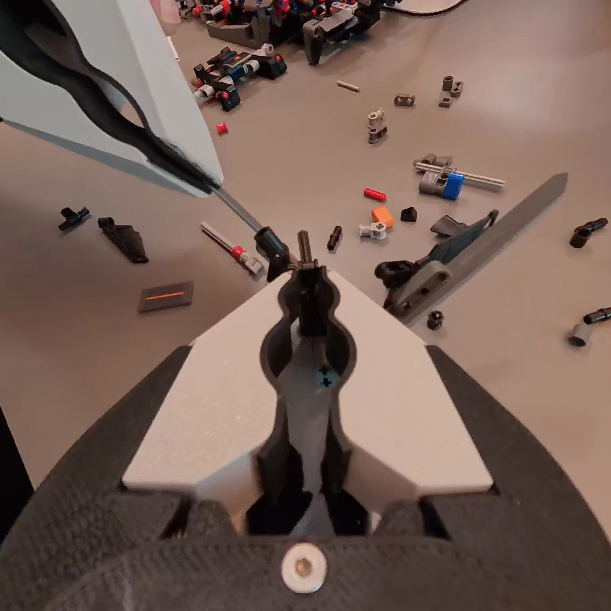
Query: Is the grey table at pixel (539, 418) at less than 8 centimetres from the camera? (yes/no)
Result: no
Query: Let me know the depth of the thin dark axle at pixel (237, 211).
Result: ~0.159 metres
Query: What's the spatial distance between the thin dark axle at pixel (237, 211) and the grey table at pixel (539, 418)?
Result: ~0.155 metres
